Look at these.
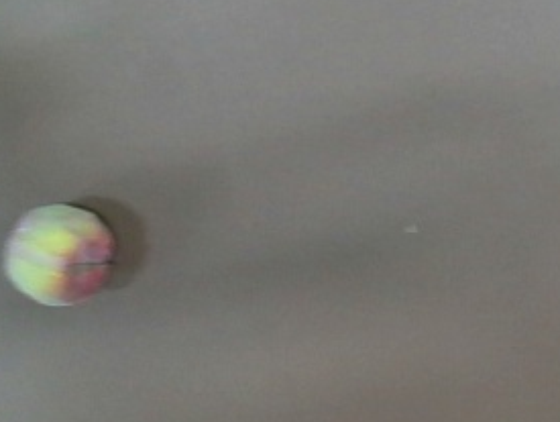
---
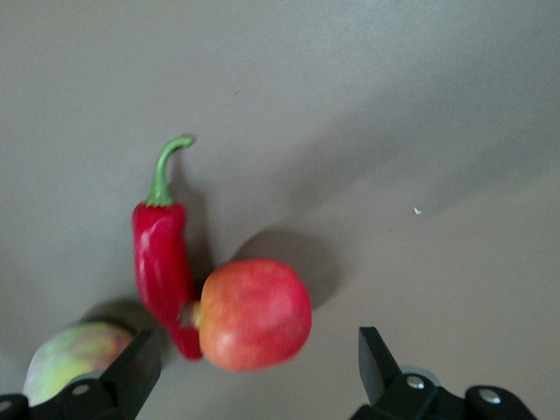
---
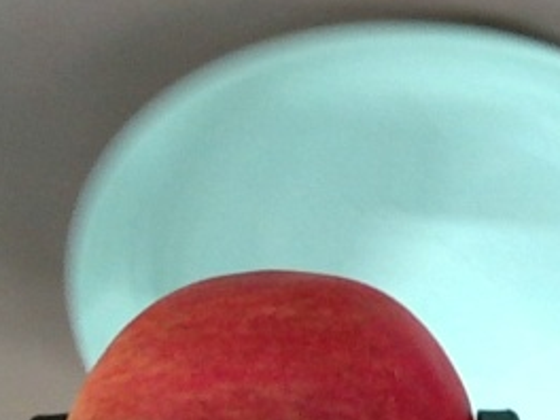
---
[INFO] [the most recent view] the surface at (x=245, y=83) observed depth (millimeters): 231
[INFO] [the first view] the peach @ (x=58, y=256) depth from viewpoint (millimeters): 626
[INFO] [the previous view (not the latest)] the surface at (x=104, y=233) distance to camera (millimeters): 260
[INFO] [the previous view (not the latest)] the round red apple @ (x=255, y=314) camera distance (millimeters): 206
